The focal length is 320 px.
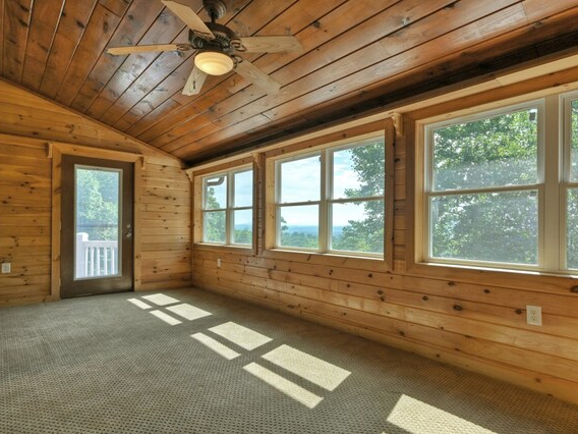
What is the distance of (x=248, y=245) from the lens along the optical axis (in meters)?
4.50

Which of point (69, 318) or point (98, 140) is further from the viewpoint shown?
point (98, 140)

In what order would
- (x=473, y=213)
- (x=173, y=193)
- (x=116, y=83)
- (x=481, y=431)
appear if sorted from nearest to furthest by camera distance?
(x=481, y=431), (x=473, y=213), (x=116, y=83), (x=173, y=193)

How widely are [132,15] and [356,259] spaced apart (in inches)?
104

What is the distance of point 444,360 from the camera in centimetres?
239

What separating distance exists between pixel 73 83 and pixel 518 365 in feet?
16.2

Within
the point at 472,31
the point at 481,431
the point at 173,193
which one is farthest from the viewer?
the point at 173,193

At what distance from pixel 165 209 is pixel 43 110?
199 centimetres

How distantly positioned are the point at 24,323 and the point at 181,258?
2281 millimetres

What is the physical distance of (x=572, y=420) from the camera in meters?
1.70

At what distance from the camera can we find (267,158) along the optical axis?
405 centimetres

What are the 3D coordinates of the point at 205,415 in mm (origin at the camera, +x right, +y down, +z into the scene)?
(-453, 1072, 1770)

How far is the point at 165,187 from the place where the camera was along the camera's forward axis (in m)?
5.28

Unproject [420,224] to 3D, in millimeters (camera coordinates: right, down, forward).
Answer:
(1065, 62, 2580)

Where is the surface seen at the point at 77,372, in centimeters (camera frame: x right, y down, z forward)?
(-144, 106, 226)

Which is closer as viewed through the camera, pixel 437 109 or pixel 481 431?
pixel 481 431

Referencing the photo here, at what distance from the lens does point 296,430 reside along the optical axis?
1637 mm

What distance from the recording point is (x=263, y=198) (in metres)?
4.11

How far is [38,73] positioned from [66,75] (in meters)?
0.41

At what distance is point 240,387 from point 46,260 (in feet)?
12.0

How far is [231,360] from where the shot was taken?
2.47 metres

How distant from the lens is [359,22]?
2.02 metres

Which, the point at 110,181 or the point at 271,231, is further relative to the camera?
the point at 110,181
